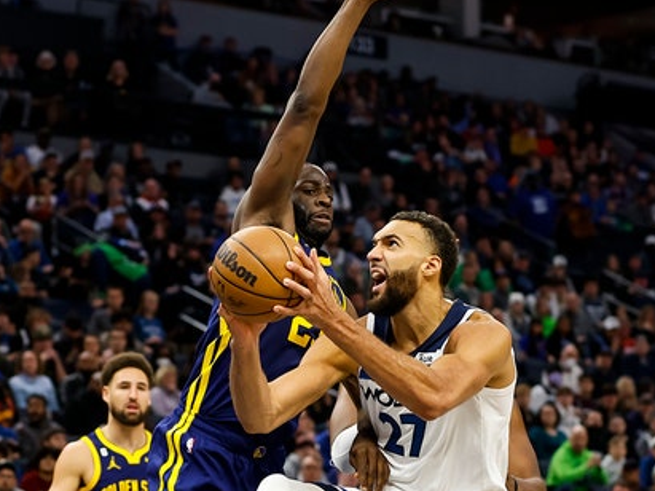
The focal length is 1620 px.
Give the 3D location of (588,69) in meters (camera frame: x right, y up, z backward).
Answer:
(4.71, 3.17, -29.06)

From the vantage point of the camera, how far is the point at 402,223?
6018 millimetres

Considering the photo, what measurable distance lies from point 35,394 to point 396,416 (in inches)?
306

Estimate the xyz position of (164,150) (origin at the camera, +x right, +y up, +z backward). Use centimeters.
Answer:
(-213, 125, -2133)

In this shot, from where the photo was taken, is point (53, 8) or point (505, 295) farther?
point (53, 8)

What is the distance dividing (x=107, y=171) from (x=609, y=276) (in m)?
7.67

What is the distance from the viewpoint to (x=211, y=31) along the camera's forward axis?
2519cm

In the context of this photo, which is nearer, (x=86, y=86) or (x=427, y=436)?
(x=427, y=436)

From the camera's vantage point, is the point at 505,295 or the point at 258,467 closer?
the point at 258,467

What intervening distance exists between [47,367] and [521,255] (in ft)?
30.6

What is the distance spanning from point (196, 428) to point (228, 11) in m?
19.4

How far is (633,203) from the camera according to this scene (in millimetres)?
25878

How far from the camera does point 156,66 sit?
22.9 meters

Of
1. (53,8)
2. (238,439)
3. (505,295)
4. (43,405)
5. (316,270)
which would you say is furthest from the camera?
(53,8)

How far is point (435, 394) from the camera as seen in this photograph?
217 inches

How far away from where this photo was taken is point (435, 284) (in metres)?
6.04

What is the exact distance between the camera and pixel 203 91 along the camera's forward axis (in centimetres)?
2243

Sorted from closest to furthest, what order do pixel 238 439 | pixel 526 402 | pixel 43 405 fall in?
1. pixel 238 439
2. pixel 43 405
3. pixel 526 402

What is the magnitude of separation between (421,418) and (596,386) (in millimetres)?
12807

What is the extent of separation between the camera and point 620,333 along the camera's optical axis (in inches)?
794

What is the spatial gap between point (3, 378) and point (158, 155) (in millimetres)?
8164

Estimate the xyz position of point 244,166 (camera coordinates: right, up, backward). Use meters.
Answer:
(-1.11, 1.06, -21.71)

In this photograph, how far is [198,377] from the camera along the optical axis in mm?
6511
